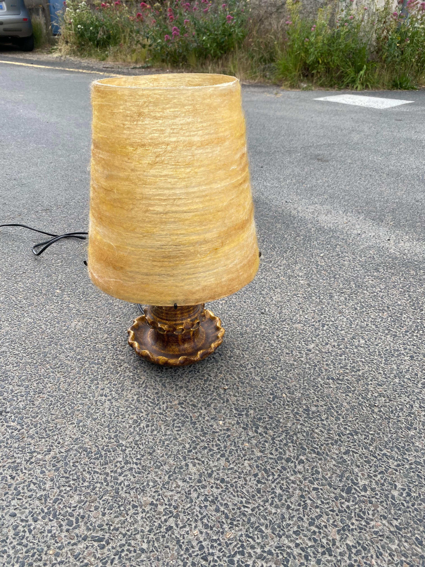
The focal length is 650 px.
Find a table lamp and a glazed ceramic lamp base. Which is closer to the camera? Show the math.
Table lamp: at (171, 207), depth ≈ 106.9 cm
Glazed ceramic lamp base: at (175, 334), depth ≈ 127.0 cm
Comparison: 106.9 < 127.0
Closer: table lamp
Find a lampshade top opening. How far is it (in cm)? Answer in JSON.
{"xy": [168, 81], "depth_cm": 119.0}
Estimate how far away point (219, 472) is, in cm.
109.2
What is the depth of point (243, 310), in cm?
149.8
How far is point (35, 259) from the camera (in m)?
1.717
